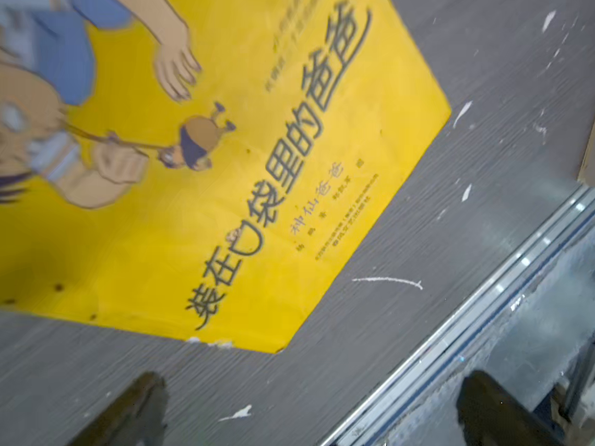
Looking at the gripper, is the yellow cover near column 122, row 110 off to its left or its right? left
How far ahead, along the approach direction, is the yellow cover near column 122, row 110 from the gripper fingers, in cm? 4
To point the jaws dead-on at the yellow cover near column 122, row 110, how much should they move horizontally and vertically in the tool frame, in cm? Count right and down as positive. -5, -6
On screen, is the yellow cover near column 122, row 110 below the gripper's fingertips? no
